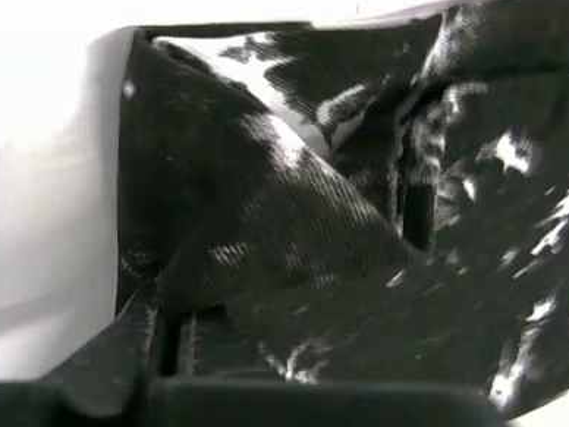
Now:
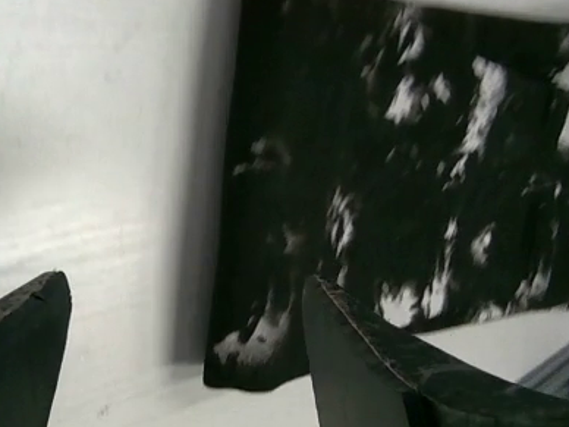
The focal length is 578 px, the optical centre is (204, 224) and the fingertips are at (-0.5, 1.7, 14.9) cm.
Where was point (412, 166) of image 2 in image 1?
[451, 275]
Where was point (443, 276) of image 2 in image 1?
[515, 367]
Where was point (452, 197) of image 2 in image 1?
[539, 276]
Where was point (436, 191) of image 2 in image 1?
[500, 285]
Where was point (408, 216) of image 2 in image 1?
[438, 329]
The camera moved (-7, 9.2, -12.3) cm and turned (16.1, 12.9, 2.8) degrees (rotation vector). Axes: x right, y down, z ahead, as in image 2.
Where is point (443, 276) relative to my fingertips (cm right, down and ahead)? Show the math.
In image 1: (515, 367)
Lens distortion: small
With the camera's turn undone = (515, 367) rotated by (-16.1, -12.9, -2.8) degrees = (396, 521)
Disparity in y = 521 - 276 = 245 px
Pixels from centre = 521 - 224 = 297 px
Depth = (focal length * move down - pixels from centre * move ahead) / disparity = (578 * 9.2 - 297 * (-12.3)) / 245 = (5317.6 - (-3653.1)) / 245 = 8970.7 / 245 = 36.6 cm
Right of the camera = (x - centre x) * depth / focal length = (443 - 204) * 36.6 / 578 = 15.1 cm
Down from the camera = (y - centre y) * depth / focal length = (276 - 224) * 36.6 / 578 = 3.3 cm
Offset = (right, down, depth) - fingertips = (15.1, 3.3, 36.6) - (-0.5, 1.7, 14.9) = (15.6, 1.6, 21.7) cm
Between the fingers? no
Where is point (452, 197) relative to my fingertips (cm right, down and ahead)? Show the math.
In image 1: (539, 276)
Lens distortion: small
With the camera's turn undone = (539, 276) rotated by (-16.1, -12.9, -2.8) degrees = (402, 422)
Disparity in y = 422 - 197 = 225 px
Pixels from centre = 422 - 224 = 198 px
Depth = (focal length * move down - pixels from centre * move ahead) / disparity = (578 * 9.2 - 198 * (-12.3)) / 225 = (5317.6 - (-2435.4)) / 225 = 7753 / 225 = 34.5 cm
Right of the camera = (x - centre x) * depth / focal length = (452 - 204) * 34.5 / 578 = 14.8 cm
Down from the camera = (y - centre y) * depth / focal length = (197 - 224) * 34.5 / 578 = -1.6 cm
Offset = (right, down, depth) - fingertips = (14.8, -1.6, 34.5) - (-0.5, 1.7, 14.9) = (15.3, -3.3, 19.6) cm
Between the fingers? no
